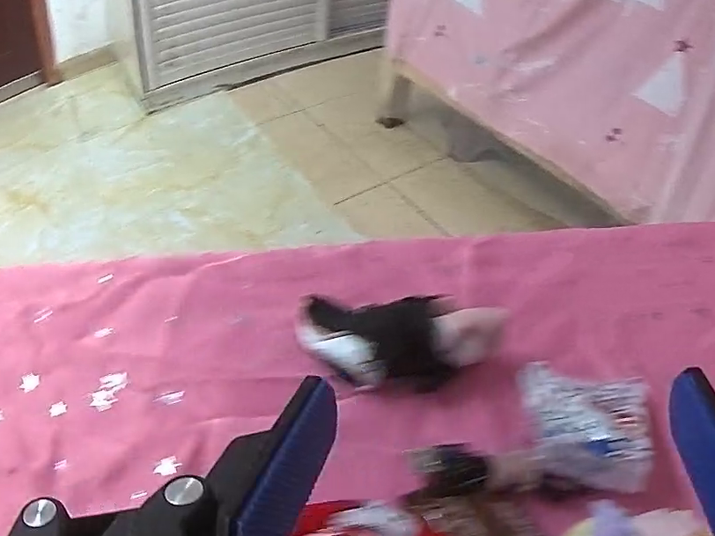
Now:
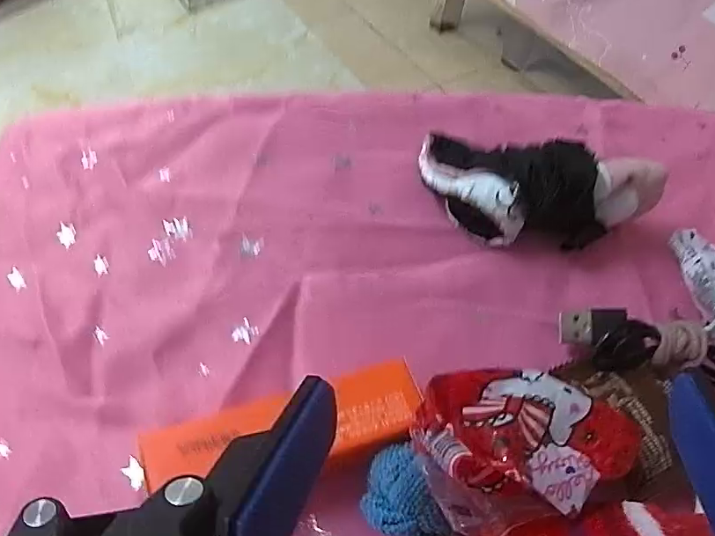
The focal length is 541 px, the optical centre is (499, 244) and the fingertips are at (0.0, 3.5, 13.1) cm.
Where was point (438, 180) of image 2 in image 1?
[309, 341]
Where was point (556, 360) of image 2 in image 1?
[408, 487]
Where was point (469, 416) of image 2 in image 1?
out of view
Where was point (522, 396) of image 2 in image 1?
[357, 524]
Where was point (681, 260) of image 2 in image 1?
[527, 393]
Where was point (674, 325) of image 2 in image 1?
[510, 454]
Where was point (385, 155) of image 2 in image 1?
[275, 313]
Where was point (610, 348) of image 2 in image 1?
[450, 477]
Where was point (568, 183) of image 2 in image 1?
[410, 339]
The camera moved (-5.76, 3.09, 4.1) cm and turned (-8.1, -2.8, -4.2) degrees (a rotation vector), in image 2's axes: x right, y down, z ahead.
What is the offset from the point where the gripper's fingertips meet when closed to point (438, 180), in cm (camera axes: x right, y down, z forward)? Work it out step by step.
In image 1: (309, 341)
Lens distortion: too large to triangulate
Estimated depth ≈ 22.1 cm
Right of the camera = (x - centre x) · depth / focal length = (438 - 499) · 22.1 / 541 = -2.5 cm
Down from the camera = (y - centre y) · depth / focal length = (180 - 244) · 22.1 / 541 = -2.6 cm
Offset = (right, down, depth) - fingertips = (-2.5, -2.6, 22.1) - (0.0, 3.5, 13.1) = (-2.5, -6.1, 9.0) cm
Would the fingertips close on that exact spot? no
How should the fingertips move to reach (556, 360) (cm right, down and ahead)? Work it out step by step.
In image 1: (408, 487)
Lens distortion: too large to triangulate
Estimated depth ≈ 20.5 cm
Right of the camera = (x - centre x) · depth / focal length = (556 - 499) · 20.5 / 541 = 2.2 cm
Down from the camera = (y - centre y) · depth / focal length = (360 - 244) · 20.5 / 541 = 4.4 cm
Offset = (right, down, depth) - fingertips = (2.2, 4.4, 20.5) - (0.0, 3.5, 13.1) = (2.2, 0.9, 7.4) cm
Would the fingertips close on that exact spot? no
